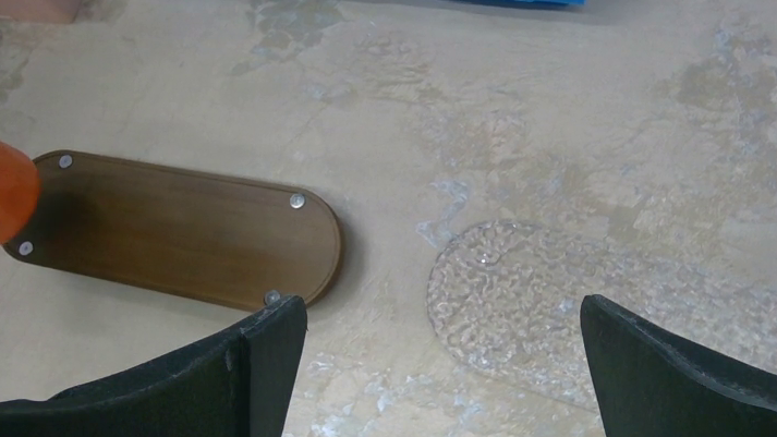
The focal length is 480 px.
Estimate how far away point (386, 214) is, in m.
0.38
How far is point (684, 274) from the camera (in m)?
0.34
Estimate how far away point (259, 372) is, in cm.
11.3
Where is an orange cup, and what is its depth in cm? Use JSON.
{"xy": [5, 171], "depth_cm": 32.3}
